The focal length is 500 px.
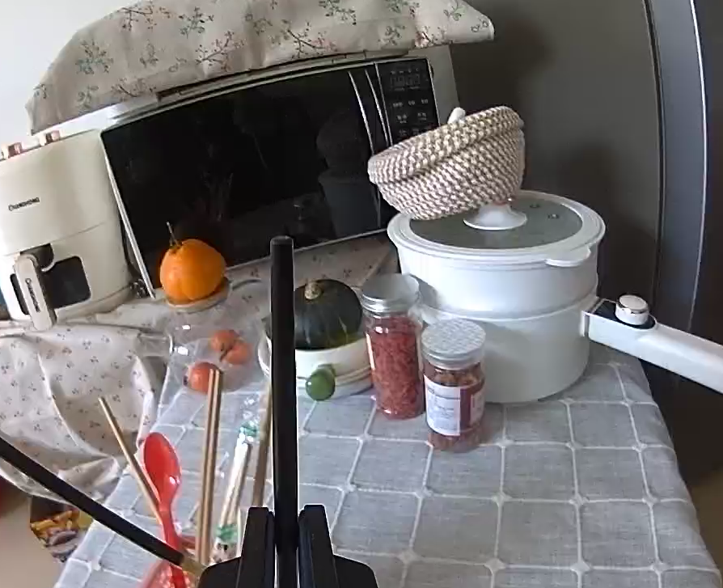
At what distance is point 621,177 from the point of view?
577 mm

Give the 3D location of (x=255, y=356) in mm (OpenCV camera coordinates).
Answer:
(-144, 84, 663)

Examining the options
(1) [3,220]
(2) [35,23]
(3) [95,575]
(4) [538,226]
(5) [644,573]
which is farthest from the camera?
(2) [35,23]

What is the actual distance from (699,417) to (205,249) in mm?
713

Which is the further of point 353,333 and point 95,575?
point 353,333

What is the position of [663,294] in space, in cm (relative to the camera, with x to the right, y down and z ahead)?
(38.1, -1.9, 54.7)

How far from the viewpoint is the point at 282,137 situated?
0.626 m

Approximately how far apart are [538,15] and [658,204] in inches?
12.49

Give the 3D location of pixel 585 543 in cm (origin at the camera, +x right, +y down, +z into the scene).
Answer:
(19.3, 19.1, 34.3)

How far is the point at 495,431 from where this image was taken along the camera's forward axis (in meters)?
0.481

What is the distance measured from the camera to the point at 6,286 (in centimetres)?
64.7

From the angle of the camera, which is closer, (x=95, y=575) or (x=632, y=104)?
(x=95, y=575)

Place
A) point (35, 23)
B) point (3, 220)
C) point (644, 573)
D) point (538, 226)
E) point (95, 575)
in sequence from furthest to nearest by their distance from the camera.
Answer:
point (35, 23), point (3, 220), point (538, 226), point (95, 575), point (644, 573)

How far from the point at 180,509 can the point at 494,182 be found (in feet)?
1.456

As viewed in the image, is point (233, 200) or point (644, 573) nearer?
point (644, 573)

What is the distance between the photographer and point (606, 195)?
0.614m

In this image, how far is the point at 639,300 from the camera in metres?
0.439

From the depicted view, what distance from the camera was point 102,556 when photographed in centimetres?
38.0

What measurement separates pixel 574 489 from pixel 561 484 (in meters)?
0.013

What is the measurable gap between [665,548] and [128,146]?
2.353 feet

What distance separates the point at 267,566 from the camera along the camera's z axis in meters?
0.086

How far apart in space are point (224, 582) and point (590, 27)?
687mm

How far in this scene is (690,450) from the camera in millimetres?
621
